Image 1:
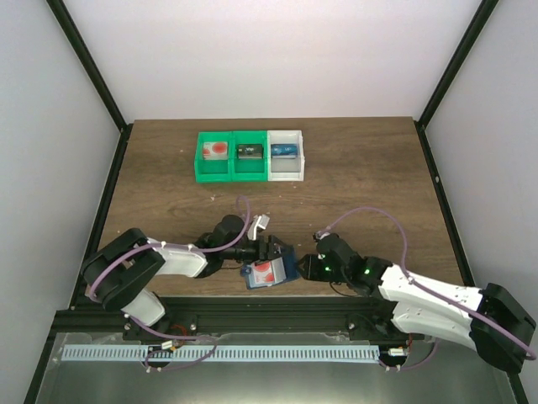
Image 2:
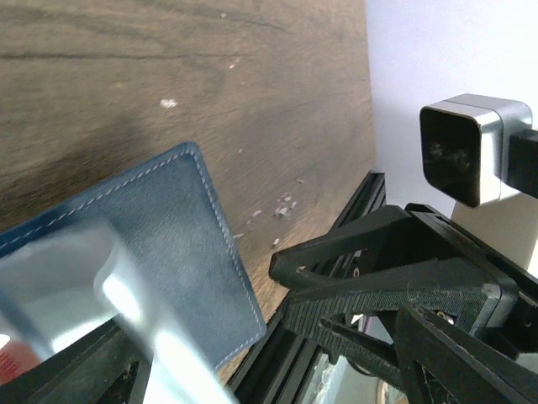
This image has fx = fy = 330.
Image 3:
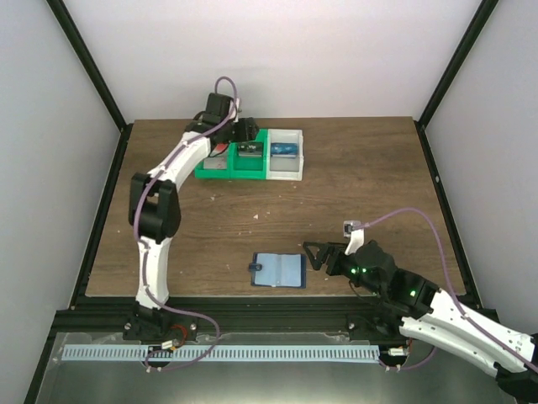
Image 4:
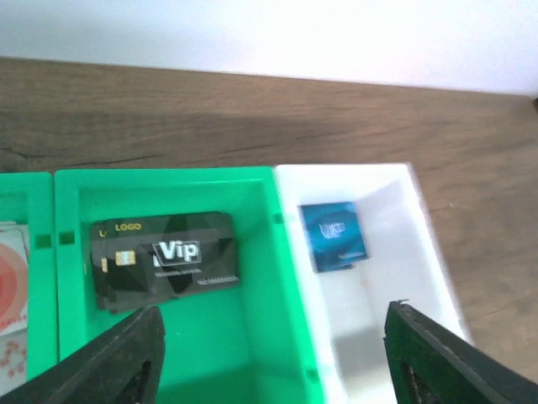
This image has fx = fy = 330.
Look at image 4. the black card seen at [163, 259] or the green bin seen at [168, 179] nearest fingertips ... the green bin
